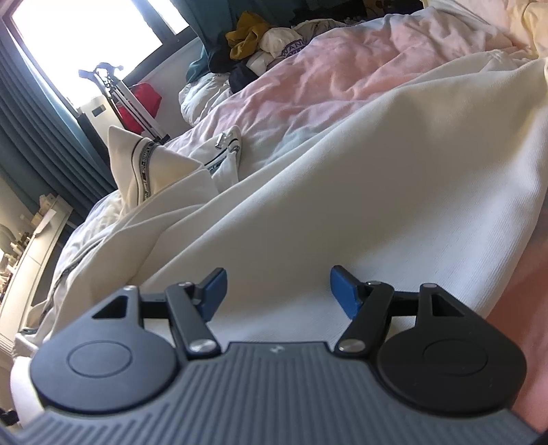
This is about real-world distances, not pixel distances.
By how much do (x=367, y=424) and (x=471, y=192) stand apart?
173 millimetres

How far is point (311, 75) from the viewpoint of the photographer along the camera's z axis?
37.8cm

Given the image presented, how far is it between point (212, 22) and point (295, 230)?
1.37 m

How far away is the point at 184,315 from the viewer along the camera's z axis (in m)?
0.07

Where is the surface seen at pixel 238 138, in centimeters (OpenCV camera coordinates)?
(-5.7, -10.6, 34.5)

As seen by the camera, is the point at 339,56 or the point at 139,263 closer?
the point at 139,263

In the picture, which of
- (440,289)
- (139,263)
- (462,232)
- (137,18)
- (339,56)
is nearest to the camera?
(440,289)

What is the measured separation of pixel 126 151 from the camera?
301 millimetres

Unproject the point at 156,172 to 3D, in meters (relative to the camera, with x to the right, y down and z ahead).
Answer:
(-0.164, -0.055, 0.312)

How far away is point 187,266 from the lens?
0.582ft

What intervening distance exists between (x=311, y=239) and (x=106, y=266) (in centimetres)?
21.9

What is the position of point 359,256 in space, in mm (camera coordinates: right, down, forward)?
(52, 28, 159)

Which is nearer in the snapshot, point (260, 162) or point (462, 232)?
point (462, 232)

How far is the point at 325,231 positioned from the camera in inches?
6.75

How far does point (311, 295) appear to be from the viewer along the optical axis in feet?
0.48

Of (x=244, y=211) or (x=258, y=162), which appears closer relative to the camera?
(x=244, y=211)

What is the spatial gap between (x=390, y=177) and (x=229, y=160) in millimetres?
212

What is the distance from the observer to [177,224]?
23.6 cm

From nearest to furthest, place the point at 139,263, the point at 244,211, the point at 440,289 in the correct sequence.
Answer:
the point at 440,289 → the point at 244,211 → the point at 139,263

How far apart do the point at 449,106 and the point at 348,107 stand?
0.16 m

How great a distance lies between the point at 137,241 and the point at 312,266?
0.19 metres

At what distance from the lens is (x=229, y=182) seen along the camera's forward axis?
305mm

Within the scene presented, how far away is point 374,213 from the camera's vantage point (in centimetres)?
16.9
